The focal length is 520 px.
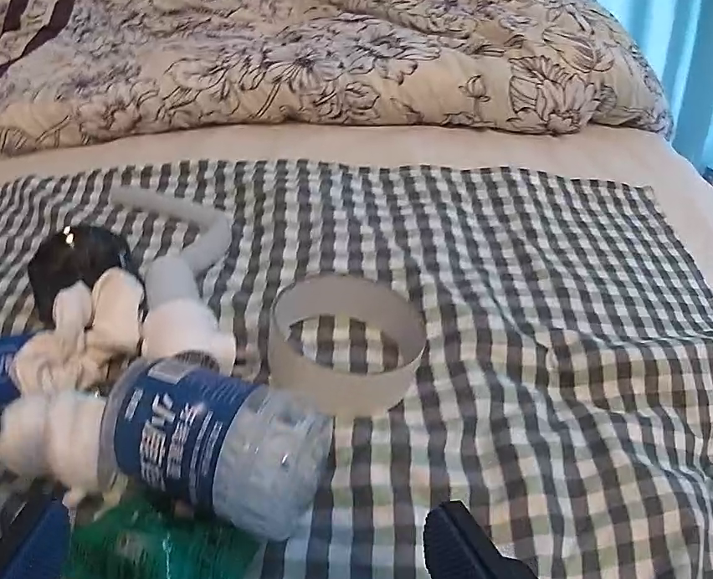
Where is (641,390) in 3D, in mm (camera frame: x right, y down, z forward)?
(176, 53, 276)

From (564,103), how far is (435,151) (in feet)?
0.597

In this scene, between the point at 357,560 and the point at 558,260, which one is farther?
the point at 558,260

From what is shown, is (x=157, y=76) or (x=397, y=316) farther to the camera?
(x=157, y=76)

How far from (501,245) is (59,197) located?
39.7 centimetres

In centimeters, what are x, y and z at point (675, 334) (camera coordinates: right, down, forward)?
(23.2, 2.2, 32.0)

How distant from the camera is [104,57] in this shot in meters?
0.624

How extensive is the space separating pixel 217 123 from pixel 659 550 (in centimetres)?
58.4

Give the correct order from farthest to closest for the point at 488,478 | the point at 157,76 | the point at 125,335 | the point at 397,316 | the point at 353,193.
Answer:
1. the point at 157,76
2. the point at 353,193
3. the point at 397,316
4. the point at 125,335
5. the point at 488,478

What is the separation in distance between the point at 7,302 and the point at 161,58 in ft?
1.232

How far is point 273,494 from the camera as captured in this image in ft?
0.591

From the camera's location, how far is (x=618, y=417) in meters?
0.257

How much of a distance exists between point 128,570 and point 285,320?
0.535ft

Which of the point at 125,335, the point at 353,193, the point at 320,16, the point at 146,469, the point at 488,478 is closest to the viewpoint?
the point at 146,469

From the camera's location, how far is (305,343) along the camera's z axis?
0.295 m

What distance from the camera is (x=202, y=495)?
0.598 ft

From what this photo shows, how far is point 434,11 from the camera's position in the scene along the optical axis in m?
0.624

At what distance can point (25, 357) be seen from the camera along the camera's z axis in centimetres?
22.0

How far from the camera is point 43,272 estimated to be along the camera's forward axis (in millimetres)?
290

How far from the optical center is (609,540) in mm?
200

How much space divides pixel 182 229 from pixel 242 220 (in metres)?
0.047

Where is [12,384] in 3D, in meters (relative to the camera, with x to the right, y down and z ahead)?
(-0.180, 0.046, 0.226)

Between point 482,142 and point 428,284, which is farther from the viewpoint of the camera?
point 482,142
